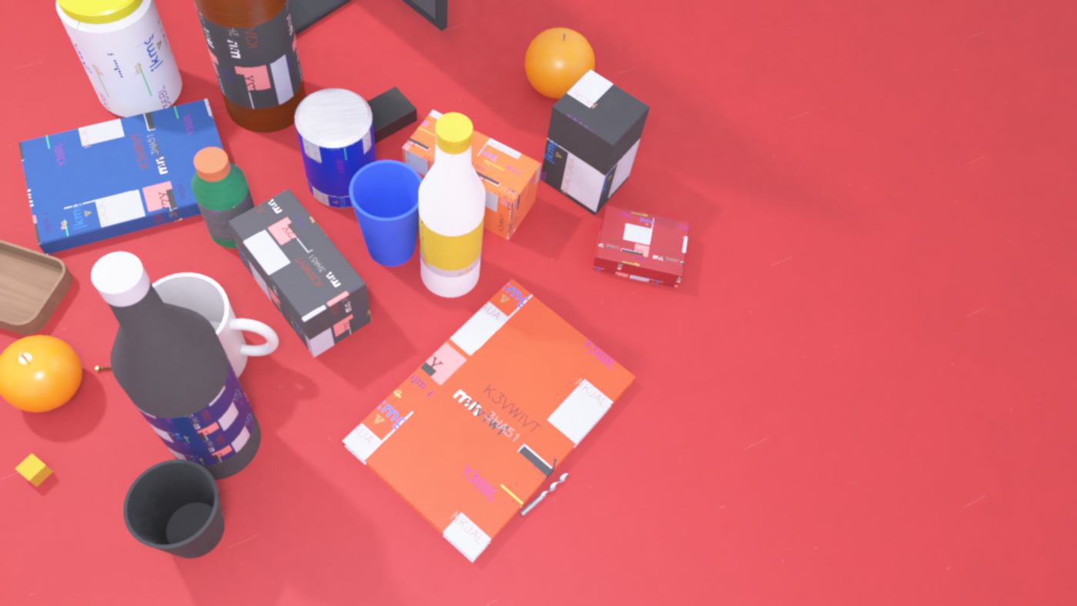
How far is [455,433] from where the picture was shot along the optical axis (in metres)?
0.840

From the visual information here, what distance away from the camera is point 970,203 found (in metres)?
1.049

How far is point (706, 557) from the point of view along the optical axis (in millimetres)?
820

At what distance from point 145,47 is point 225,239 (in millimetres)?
211

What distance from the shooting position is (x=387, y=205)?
0.922 metres

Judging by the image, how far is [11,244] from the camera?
0.879m

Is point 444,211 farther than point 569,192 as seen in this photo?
No

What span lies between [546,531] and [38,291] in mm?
540

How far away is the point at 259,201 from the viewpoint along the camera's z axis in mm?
955

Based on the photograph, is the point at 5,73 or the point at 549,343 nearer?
the point at 549,343

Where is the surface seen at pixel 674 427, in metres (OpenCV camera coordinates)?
(0.132, 0.120, 0.878)

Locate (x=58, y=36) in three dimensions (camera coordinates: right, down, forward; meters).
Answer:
(-0.548, -0.304, 1.034)

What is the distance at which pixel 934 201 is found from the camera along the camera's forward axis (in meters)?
1.045

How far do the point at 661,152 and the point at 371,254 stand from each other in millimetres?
355

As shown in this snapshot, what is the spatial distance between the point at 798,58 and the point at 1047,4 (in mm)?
389

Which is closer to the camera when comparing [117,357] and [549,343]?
[117,357]

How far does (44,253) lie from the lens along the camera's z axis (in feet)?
2.955

